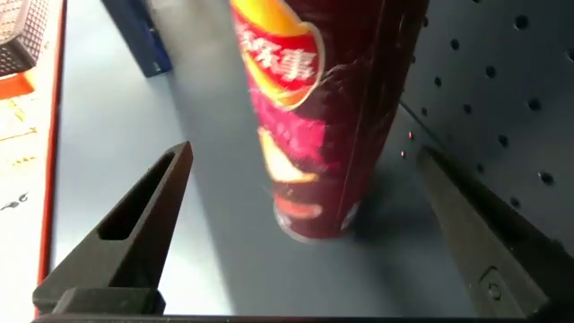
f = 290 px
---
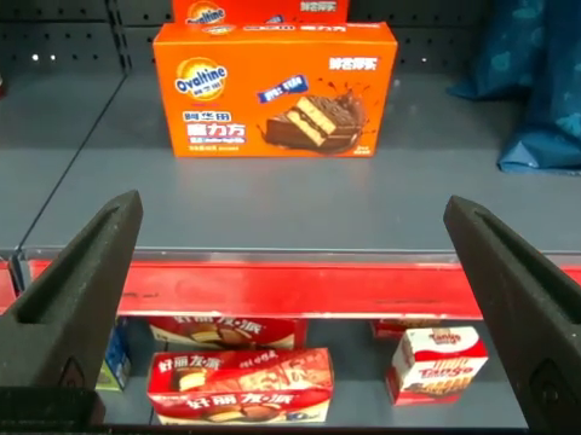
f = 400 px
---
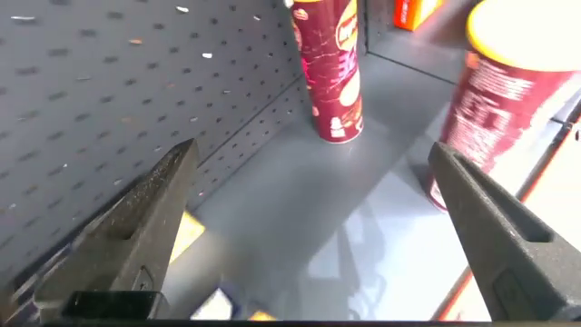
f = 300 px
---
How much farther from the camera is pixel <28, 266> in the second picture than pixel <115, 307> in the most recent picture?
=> 0.198 m
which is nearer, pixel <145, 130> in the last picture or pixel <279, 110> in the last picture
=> pixel <145, 130> in the last picture
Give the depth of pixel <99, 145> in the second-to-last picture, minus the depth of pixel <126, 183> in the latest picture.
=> 0.048 m
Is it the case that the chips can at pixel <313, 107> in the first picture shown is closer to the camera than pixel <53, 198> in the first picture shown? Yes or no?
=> yes
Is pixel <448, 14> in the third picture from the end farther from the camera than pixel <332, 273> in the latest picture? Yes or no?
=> no
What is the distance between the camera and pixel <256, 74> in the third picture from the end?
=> approx. 0.118 m
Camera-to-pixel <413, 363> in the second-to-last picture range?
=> approx. 0.523 m
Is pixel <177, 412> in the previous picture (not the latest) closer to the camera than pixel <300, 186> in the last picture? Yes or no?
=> no
